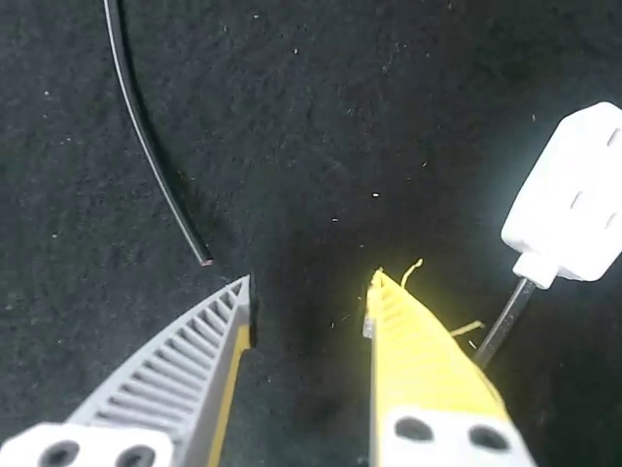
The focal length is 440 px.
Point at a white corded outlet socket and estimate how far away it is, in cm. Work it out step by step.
Position in the image: (565, 219)
Opposite edges: (561, 120), (561, 276)
Span in pixels = 276 - 120 = 156 px
Real span: about 5.0 cm
Distance from the camera = focal length * real span / span in pixels = 440 * 5.0 / 156 = 14.1 cm
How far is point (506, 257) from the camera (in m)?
0.145
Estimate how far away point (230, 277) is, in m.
0.145
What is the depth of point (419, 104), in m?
0.149
